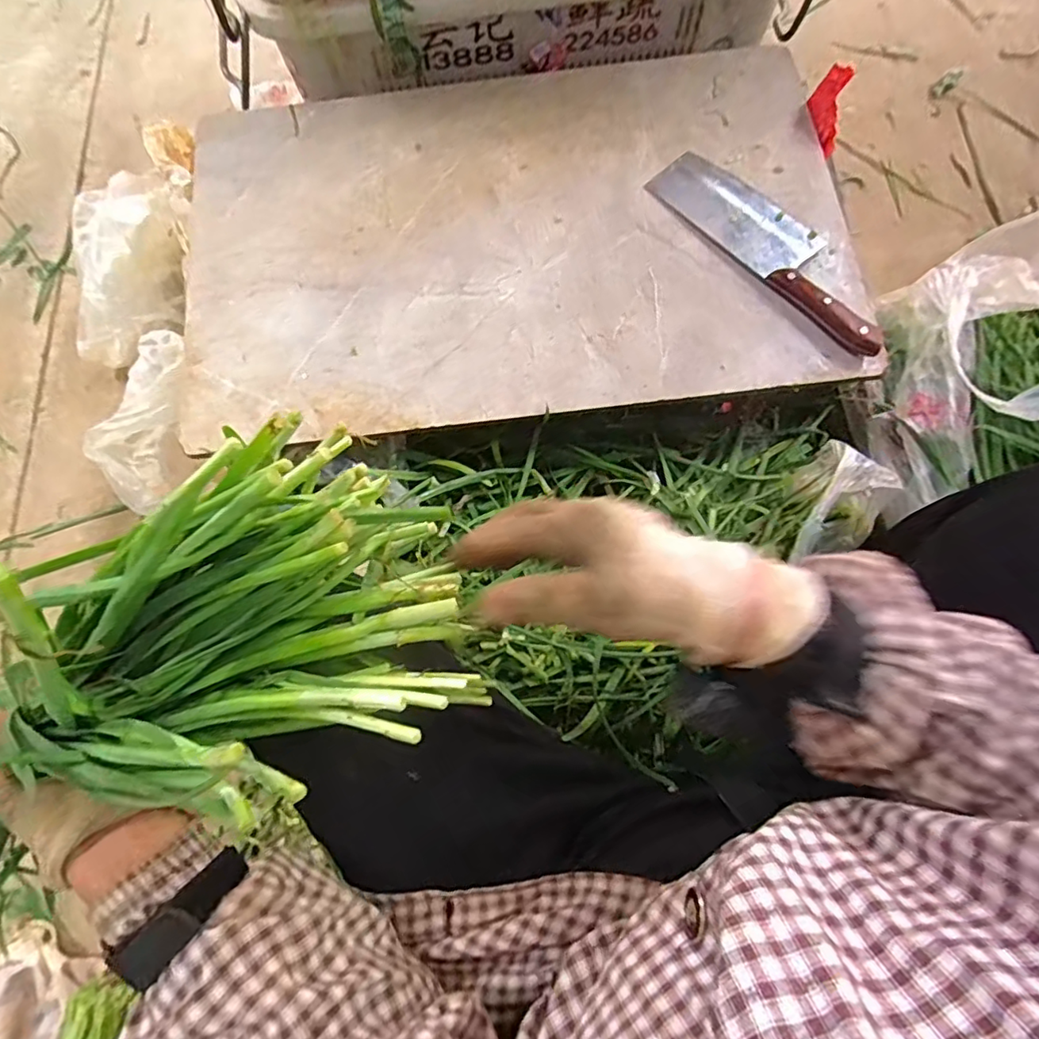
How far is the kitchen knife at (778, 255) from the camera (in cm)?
58.0
